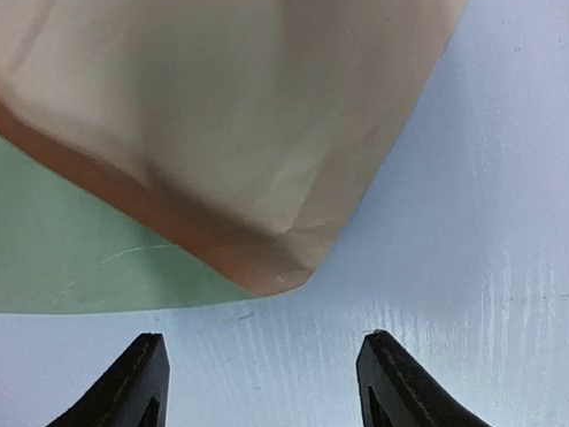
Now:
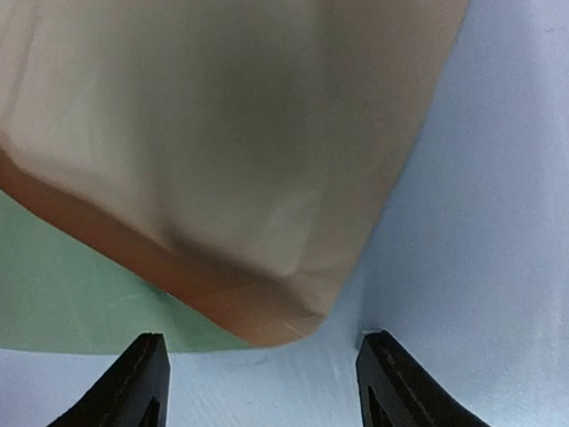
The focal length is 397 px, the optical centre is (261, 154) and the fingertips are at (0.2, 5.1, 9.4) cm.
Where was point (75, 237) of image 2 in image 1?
[78, 191]
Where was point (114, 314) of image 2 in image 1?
[105, 270]
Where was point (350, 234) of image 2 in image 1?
[343, 199]
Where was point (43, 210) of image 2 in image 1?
[44, 161]
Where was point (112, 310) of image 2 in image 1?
[104, 265]
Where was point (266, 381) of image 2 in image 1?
[248, 337]
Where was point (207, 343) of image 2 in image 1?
[199, 296]
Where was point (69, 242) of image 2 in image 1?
[72, 191]
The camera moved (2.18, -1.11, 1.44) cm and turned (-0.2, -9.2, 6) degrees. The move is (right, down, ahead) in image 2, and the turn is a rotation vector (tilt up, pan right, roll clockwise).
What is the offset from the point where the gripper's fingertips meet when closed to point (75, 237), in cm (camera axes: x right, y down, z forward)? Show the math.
Match in image 1: (78, 191)
Lens distortion: large, but it mostly cancels out here
Corrected for the turn = (78, 191) rotated by (0.2, 9.2, -6) degrees = (155, 202)
Parallax in x = 155 - 75 = 80 px
Pixels from centre = 155 - 261 = -106 px
Depth = (focal length × move right - pixels from centre × move ahead) / parallax = (397 × 2.18 - (-106) × 1.44) / 80 = (865.46 - (-152.64)) / 80 = 1018.1 / 80 = 12.7 cm
Right of the camera ≈ -6.5 cm
Down from the camera ≈ 3.0 cm
From the fingertips = (right, down, depth) - fingertips = (-6.5, 3.0, 12.7) - (0.2, 5.1, 9.4) = (-6.7, -2.1, 3.3) cm
Would closing now pinch that exact spot? no
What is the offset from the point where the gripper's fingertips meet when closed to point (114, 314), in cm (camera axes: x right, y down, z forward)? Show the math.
Match in image 1: (105, 270)
Lens distortion: large, but it mostly cancels out here
Corrected for the turn = (105, 270) rotated by (0.2, 9.2, -6) degrees = (187, 275)
Parallax in x = 187 - 114 = 73 px
Pixels from centre = 187 - 261 = -74 px
Depth = (focal length × move right - pixels from centre × move ahead) / parallax = (397 × 2.18 - (-74) × 1.44) / 73 = (865.46 - (-106.56)) / 73 = 972.02 / 73 = 13.3 cm
Right of the camera ≈ -5.5 cm
Down from the camera ≈ 6.0 cm
From the fingertips = (right, down, depth) - fingertips = (-5.5, 6.0, 13.3) - (0.2, 5.1, 9.4) = (-5.7, 0.9, 3.9) cm
Would closing now pinch that exact spot? no
